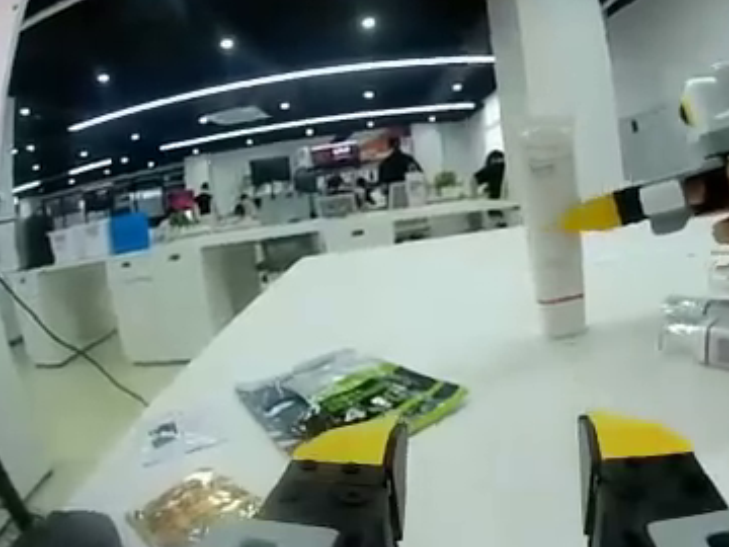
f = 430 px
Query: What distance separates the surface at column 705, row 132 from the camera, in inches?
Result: Estimated at 8.6in.
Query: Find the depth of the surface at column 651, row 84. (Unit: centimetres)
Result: The camera is 272.1cm from the surface at column 651, row 84.
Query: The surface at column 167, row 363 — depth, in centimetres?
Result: I'd say 255.6cm.
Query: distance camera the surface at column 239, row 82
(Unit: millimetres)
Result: 4640mm, roughly.
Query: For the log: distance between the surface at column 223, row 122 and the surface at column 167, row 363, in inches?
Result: roughly 159.5in
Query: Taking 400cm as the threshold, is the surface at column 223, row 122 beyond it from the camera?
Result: Yes.
